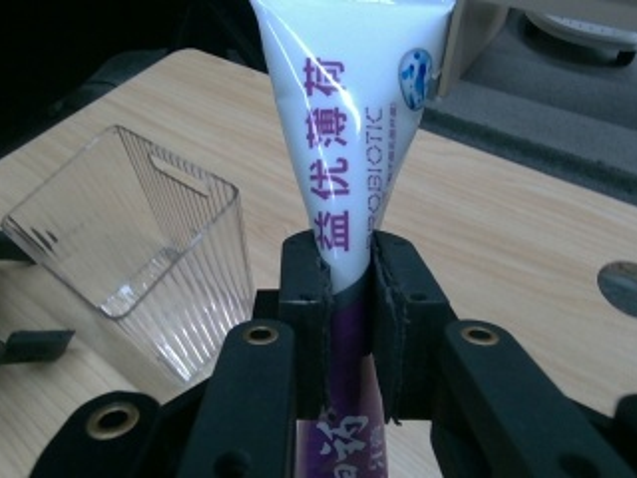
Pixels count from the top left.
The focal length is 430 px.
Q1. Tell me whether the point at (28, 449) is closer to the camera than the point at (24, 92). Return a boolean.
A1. True

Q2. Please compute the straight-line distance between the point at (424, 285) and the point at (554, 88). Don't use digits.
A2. Sixty-five inches.

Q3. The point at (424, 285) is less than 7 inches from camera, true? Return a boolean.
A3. True

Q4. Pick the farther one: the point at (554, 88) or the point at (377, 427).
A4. The point at (554, 88).

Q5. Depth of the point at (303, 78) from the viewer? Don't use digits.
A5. Three inches.

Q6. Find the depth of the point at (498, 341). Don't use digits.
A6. Three inches.

